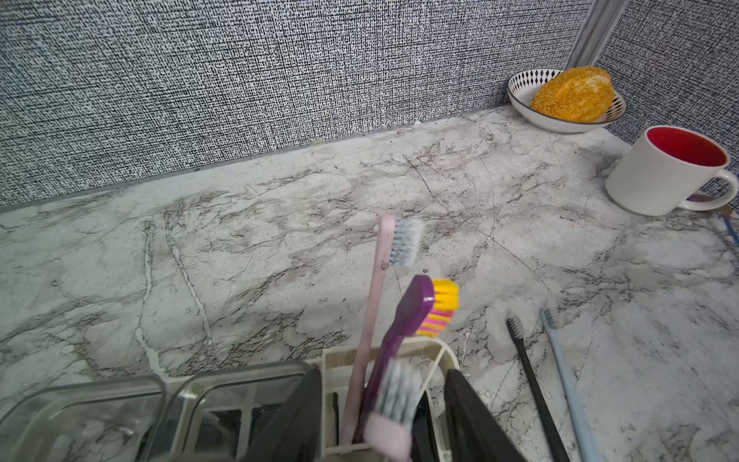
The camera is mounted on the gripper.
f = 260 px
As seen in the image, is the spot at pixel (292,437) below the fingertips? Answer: yes
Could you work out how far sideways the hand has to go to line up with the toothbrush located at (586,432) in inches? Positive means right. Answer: +6.6
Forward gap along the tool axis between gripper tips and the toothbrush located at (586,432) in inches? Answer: 2.2
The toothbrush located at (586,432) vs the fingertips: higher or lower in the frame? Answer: lower
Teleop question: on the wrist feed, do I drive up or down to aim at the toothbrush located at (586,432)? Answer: down
